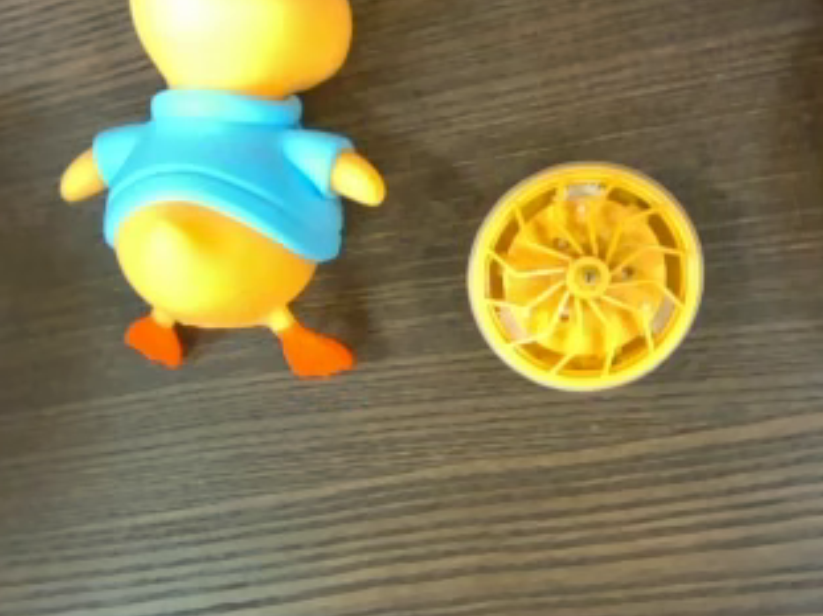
In terms of the image's left and right, which way does the yellow disc go to reach the duck?
left
Would you say the yellow disc is narrower than 0.03 metres? True or false?
false
